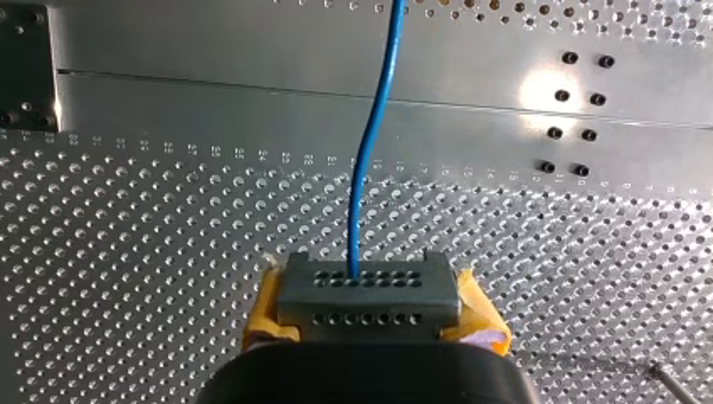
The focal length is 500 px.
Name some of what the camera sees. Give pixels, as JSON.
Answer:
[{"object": "blue cable", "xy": [355, 192]}]

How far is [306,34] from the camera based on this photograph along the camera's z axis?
40.6cm

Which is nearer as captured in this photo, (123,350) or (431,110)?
(431,110)

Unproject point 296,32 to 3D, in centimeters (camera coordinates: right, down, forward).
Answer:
(-5.0, -14.7, 40.6)

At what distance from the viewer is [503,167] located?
0.441 metres

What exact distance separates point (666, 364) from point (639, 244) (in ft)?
0.446

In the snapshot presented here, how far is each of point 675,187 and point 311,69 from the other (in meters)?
0.332

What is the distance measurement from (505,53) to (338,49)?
0.135 m

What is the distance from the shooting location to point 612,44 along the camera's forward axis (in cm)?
41.0

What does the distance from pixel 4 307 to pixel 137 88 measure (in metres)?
0.251

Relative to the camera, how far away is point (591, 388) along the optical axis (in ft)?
1.676

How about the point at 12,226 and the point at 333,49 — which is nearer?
the point at 333,49

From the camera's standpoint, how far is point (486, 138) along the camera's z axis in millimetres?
433

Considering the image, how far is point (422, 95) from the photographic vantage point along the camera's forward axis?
0.422 m

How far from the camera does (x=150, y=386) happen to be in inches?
19.93

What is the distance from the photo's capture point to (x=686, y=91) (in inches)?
16.61

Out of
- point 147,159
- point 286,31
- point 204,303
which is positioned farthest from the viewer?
point 204,303

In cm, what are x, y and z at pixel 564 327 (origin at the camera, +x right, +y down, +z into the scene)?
(19.8, 10.7, 49.0)
